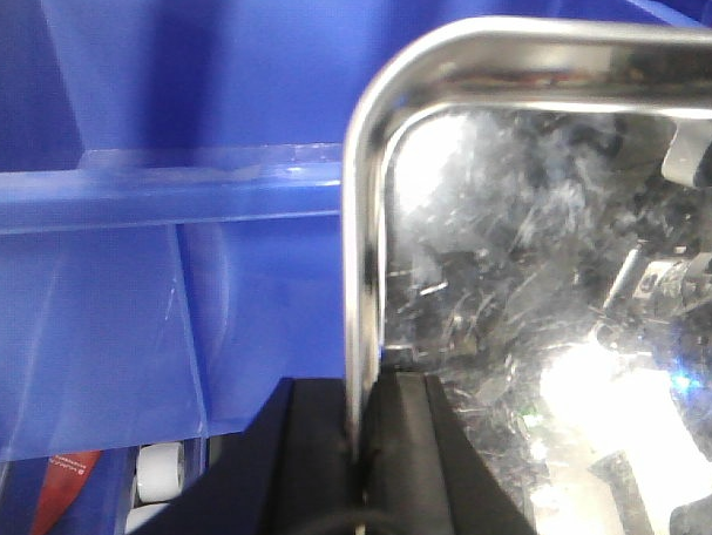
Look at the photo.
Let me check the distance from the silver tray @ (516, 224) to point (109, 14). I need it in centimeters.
Just about 42.3 centimeters.
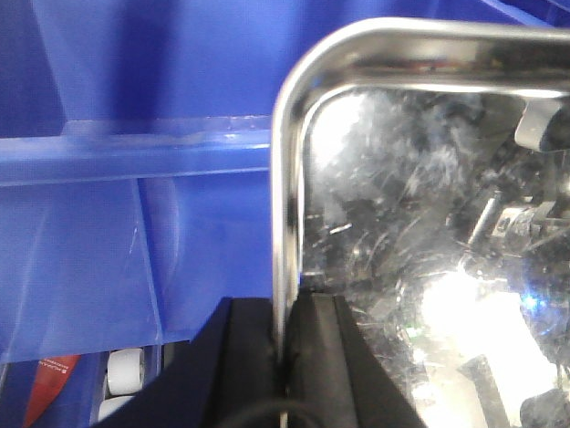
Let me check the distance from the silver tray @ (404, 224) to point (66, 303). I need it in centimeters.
Just about 20.9 centimeters.
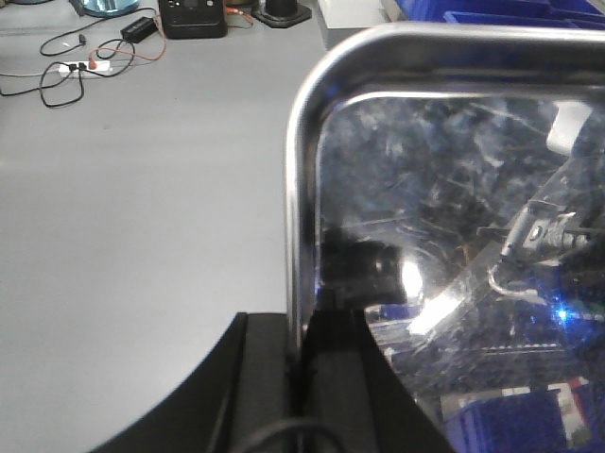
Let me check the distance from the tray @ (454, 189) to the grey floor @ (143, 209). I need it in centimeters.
Just about 158.8 centimeters.
